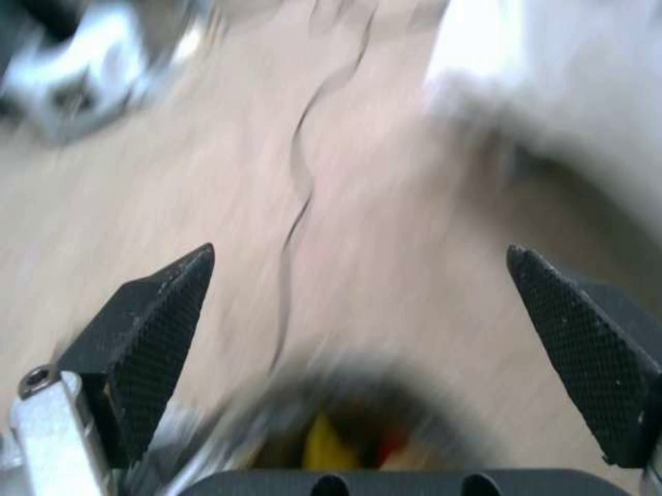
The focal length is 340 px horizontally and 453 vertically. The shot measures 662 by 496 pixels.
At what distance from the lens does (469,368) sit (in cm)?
57.0

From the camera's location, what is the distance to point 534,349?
1.854ft

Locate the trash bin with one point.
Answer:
(345, 420)

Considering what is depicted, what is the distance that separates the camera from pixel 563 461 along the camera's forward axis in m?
0.457
